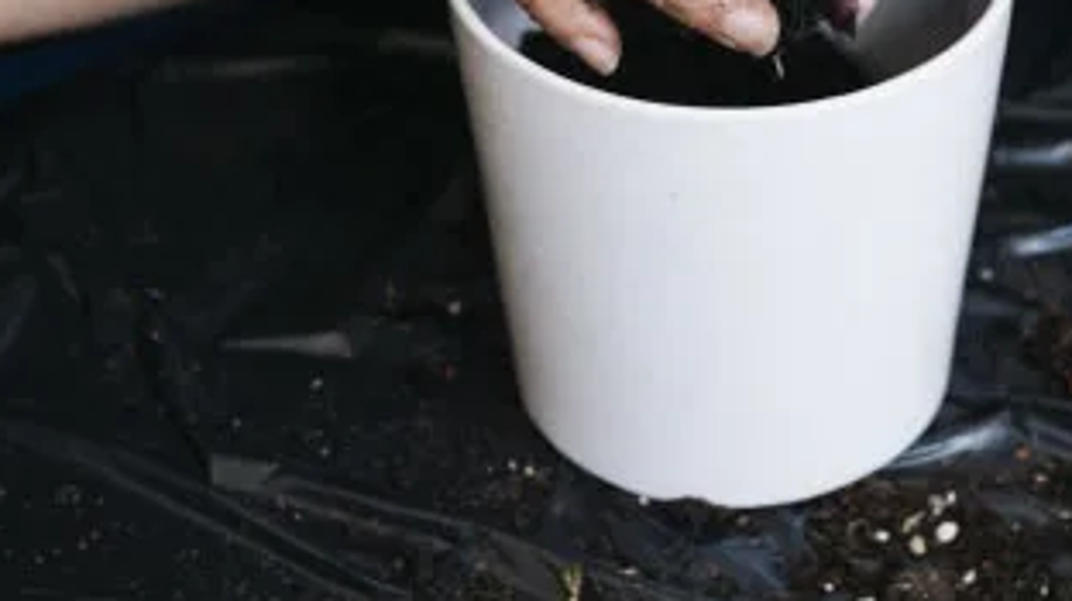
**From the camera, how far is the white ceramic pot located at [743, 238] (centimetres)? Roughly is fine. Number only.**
71

